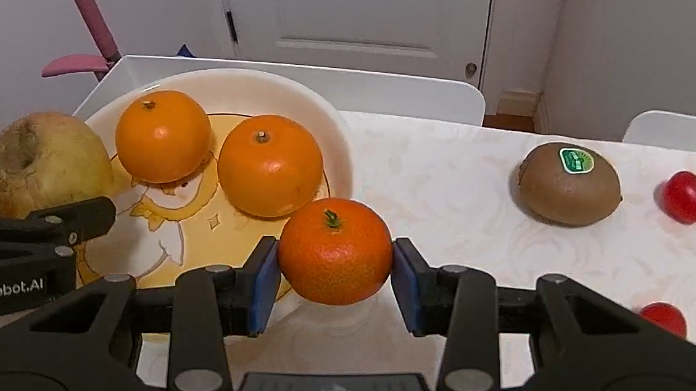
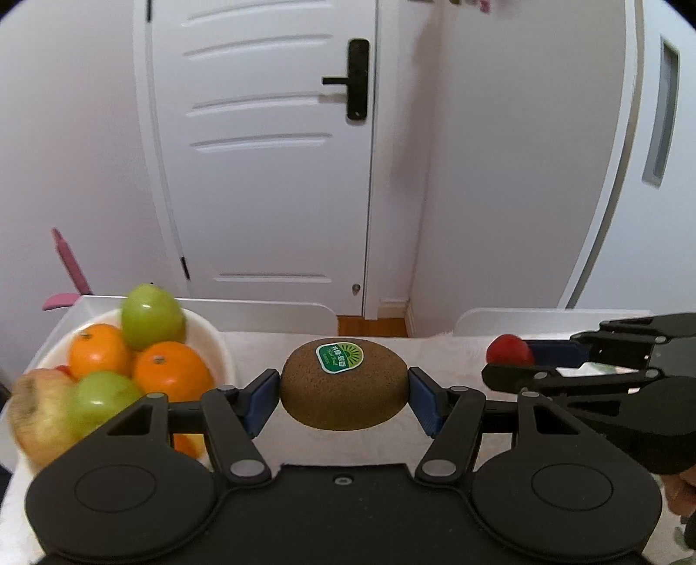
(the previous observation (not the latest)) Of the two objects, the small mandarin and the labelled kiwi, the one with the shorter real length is the small mandarin.
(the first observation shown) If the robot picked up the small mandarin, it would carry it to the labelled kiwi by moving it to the right in the frame.
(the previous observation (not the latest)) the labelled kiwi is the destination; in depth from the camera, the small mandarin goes farther
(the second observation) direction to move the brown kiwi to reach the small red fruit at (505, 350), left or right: right
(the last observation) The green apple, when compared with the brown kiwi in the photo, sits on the left.
